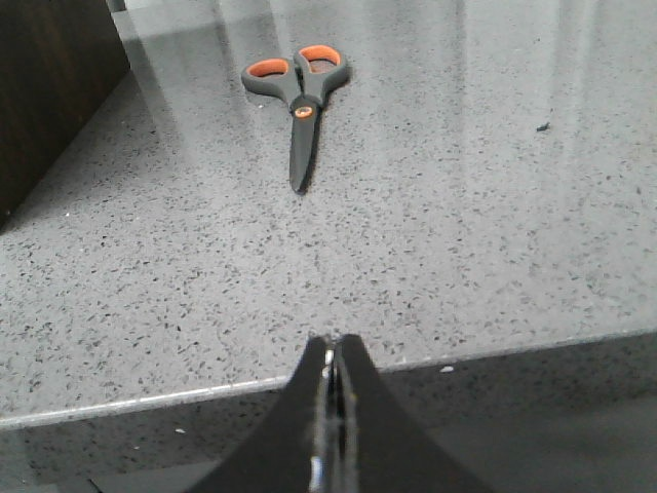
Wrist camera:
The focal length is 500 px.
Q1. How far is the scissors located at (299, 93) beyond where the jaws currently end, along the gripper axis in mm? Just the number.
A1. 252

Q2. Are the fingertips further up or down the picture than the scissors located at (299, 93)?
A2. down

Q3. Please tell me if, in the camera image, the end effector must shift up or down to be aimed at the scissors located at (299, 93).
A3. up

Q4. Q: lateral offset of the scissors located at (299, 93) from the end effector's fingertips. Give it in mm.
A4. 19 left

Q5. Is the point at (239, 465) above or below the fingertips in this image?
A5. below

